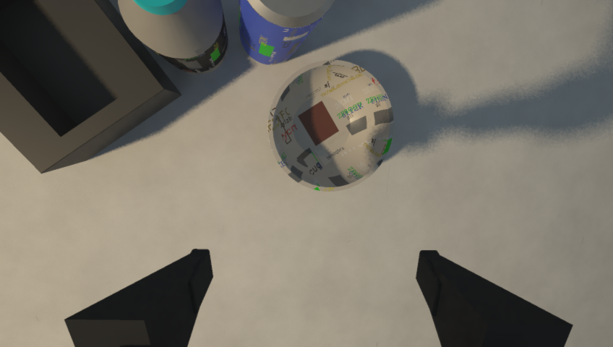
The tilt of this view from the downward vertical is 15°.
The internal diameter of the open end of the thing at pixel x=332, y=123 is 4.1 inches.
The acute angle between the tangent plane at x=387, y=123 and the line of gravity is 9°.
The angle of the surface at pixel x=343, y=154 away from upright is 51°.
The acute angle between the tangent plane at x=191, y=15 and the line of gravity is 30°.
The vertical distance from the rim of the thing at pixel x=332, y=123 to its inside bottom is 1.6 inches.
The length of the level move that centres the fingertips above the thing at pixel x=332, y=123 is 3.0 inches.
